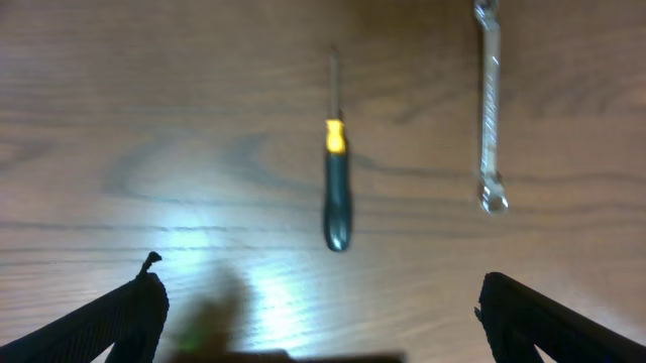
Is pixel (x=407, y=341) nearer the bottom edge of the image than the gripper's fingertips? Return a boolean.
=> True
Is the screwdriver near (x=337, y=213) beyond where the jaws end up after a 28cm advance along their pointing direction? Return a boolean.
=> False
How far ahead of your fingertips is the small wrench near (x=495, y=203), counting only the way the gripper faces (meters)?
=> 0.154m
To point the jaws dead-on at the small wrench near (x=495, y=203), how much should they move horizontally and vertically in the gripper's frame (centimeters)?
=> 13.6cm to the right, then 5.1cm down
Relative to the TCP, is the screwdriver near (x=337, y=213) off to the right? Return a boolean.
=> True
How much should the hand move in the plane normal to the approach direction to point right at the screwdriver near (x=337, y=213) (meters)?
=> 0.012m to the right, then 0.053m down
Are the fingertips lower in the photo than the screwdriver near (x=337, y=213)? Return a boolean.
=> True
